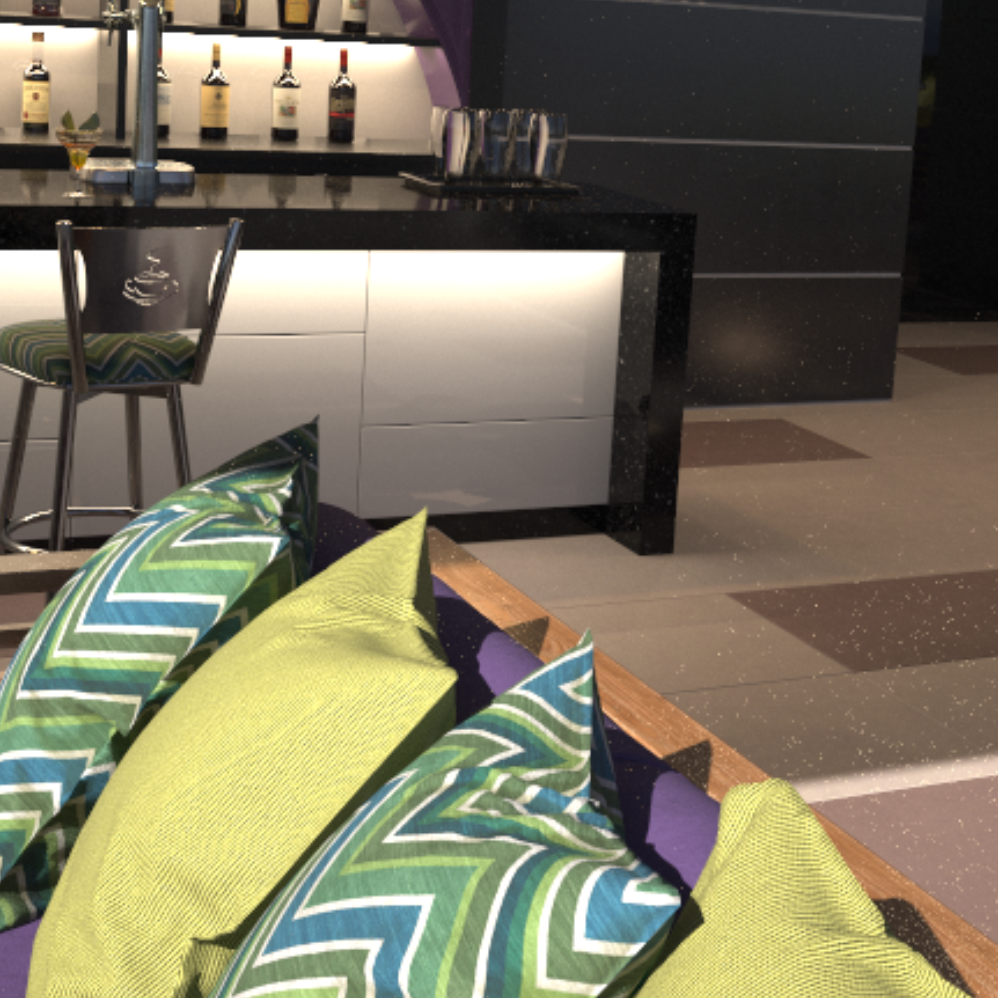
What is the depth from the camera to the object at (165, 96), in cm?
627.3
